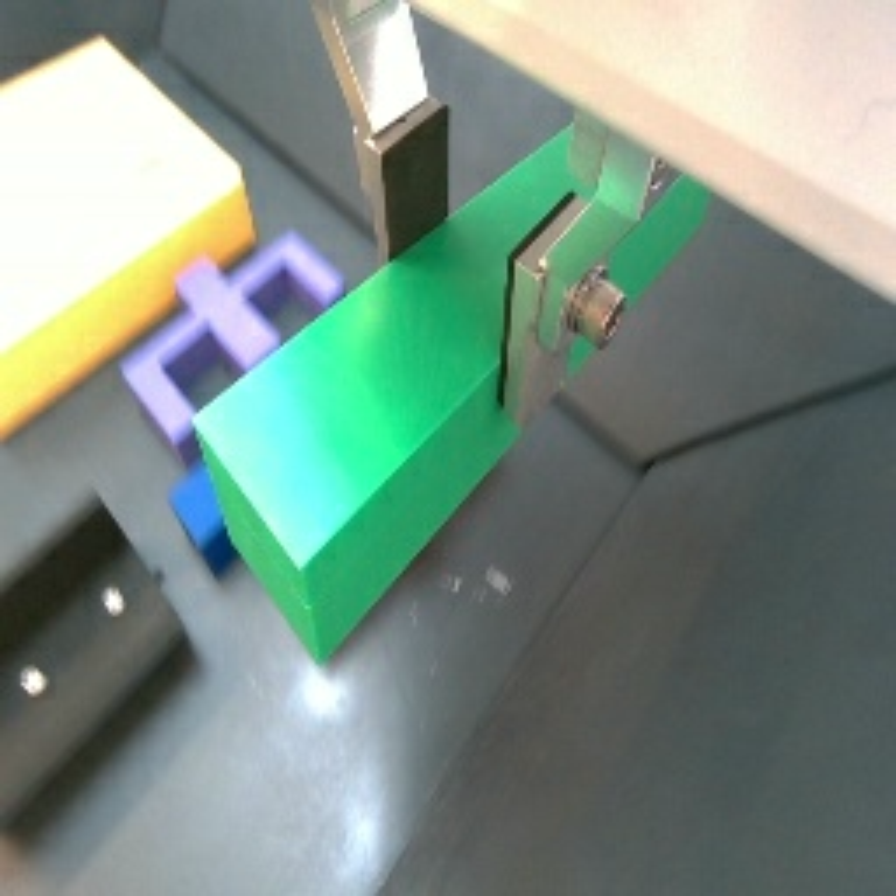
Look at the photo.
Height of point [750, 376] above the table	2.6 inches
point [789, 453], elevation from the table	2.7 inches
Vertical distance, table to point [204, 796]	0.0 inches
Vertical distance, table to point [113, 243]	2.1 inches
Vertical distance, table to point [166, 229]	2.1 inches
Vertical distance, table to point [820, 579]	3.9 inches
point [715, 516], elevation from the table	2.1 inches
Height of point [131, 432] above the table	0.0 inches
